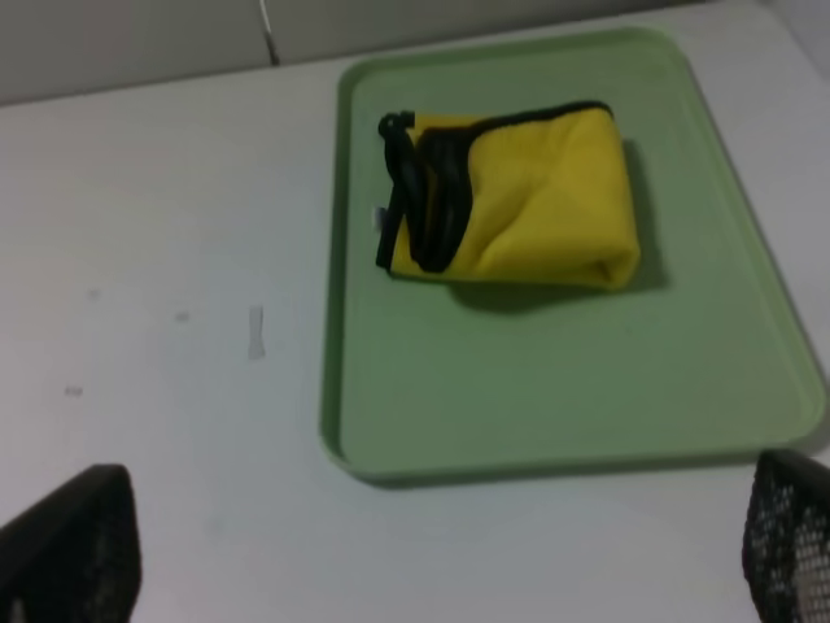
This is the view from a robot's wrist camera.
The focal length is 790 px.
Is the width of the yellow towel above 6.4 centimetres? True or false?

true

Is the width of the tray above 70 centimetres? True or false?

false

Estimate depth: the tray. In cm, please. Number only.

45.8

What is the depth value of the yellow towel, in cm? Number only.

48.5

